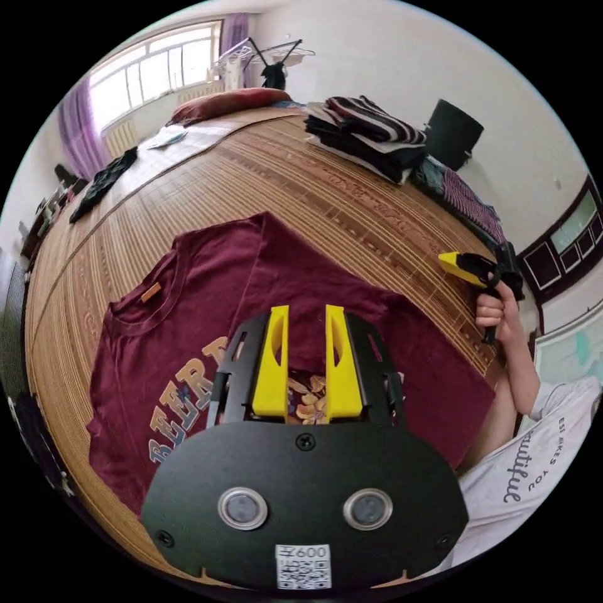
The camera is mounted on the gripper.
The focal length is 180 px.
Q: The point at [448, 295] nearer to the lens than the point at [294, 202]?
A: Yes.
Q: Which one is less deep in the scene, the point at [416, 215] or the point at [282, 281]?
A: The point at [282, 281].
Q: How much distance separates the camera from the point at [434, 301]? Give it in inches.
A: 12.5 inches.
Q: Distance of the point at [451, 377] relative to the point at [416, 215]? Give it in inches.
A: 15.1 inches.
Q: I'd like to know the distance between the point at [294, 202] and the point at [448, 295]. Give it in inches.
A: 16.3 inches.
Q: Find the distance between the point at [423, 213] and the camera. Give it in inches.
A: 14.4 inches.
